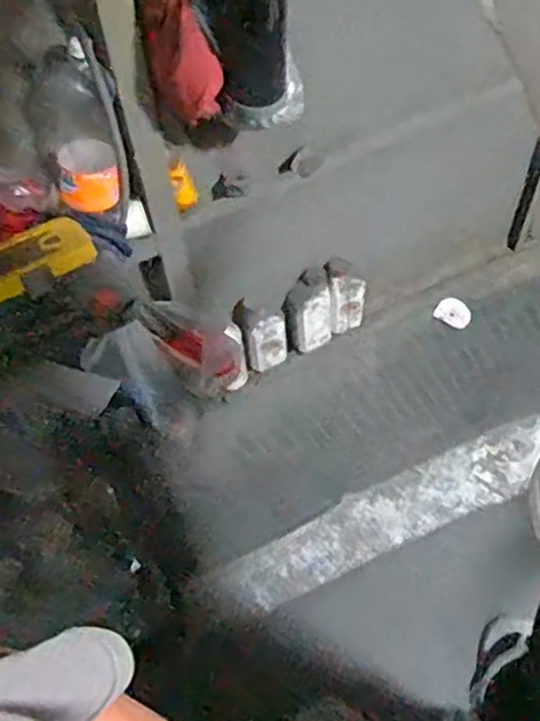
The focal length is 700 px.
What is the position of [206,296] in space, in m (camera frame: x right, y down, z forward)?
(-0.121, -0.122, 1.326)

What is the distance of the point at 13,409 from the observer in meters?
1.131

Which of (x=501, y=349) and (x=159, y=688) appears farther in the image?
(x=501, y=349)

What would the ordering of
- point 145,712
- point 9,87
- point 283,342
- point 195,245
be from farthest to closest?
point 283,342 → point 195,245 → point 9,87 → point 145,712

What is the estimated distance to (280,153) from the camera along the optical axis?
1187mm

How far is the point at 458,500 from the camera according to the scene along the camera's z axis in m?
1.424

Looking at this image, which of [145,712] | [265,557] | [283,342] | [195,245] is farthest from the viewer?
[283,342]

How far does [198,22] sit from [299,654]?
1.069 metres

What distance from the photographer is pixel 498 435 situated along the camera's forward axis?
1486 millimetres

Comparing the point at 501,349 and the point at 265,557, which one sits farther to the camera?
the point at 501,349

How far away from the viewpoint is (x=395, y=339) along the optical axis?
1570mm

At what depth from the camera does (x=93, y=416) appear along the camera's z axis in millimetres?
1218

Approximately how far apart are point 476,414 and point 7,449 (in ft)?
3.122

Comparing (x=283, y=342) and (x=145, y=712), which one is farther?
(x=283, y=342)

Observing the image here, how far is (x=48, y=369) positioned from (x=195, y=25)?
1.916 feet

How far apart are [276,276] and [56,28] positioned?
2.154 feet

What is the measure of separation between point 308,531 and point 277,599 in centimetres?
13.9

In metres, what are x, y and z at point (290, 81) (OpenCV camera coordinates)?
(0.028, -0.387, 0.955)

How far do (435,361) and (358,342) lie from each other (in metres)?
0.180

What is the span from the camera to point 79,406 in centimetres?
119.9

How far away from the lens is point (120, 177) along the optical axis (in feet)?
3.304

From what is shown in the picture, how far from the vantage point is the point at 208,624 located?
1319 millimetres

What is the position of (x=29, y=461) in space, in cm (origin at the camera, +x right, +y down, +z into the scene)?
(-40.9, 17.1, 118.8)
